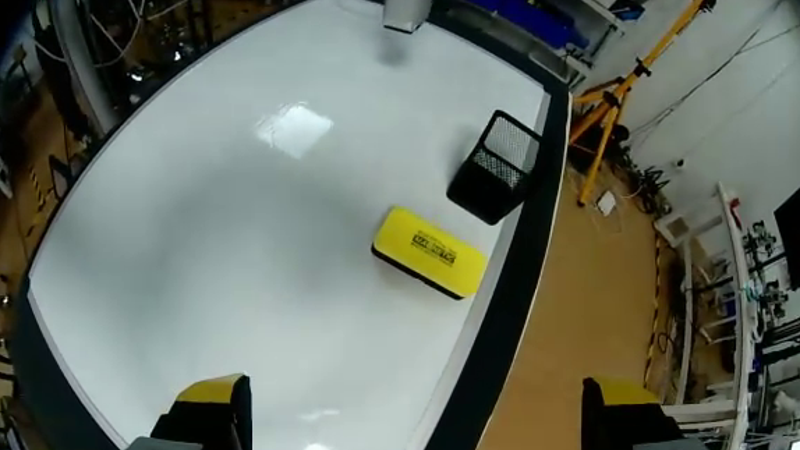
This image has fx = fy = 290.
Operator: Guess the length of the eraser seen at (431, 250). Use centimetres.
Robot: ~11.2 centimetres
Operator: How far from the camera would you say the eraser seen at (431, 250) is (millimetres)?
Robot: ~281 millimetres
